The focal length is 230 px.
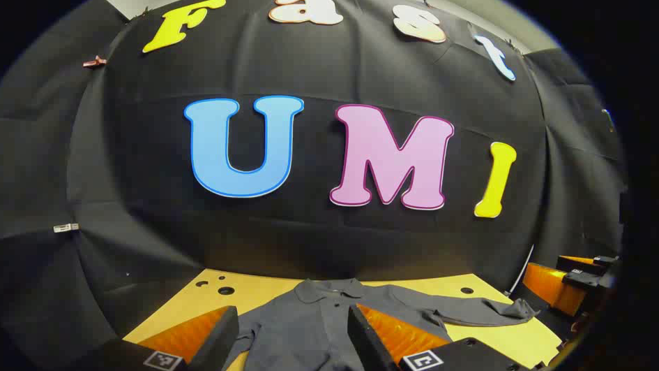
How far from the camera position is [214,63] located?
51.2cm

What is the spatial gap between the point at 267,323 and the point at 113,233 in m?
0.640

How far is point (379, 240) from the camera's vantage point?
0.645 meters

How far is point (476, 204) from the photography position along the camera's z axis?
634mm

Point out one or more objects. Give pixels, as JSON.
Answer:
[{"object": "smooth wooden table", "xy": [496, 337]}]

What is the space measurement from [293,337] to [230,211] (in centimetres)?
42.3

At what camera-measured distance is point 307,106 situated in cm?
55.7

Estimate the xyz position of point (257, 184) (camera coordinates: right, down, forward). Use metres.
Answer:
(-0.190, -0.006, 0.573)

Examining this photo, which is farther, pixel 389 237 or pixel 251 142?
pixel 389 237

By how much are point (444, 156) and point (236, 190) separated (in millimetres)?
609

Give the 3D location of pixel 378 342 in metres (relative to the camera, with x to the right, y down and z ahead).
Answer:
(0.032, 0.095, 0.092)

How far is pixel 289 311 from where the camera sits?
0.481 metres

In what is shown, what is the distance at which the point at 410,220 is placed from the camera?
2.086 ft

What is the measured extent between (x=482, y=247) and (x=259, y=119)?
35.45 inches

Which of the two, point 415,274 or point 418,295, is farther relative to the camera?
point 415,274

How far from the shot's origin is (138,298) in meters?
0.481

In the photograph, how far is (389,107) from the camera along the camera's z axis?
22.36 inches

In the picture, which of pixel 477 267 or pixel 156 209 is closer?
pixel 156 209
